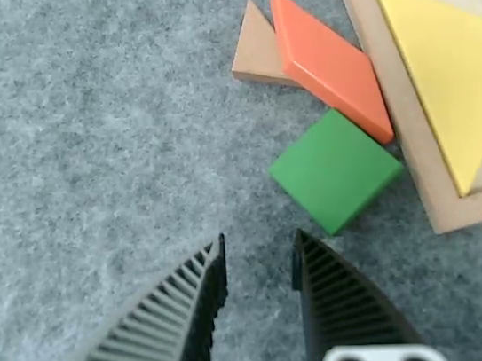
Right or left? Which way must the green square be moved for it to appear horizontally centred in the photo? left
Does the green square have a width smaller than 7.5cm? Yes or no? Yes.
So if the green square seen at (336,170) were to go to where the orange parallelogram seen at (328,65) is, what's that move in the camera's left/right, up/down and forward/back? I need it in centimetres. 0.1 to the left, 3.8 up, 1.1 forward
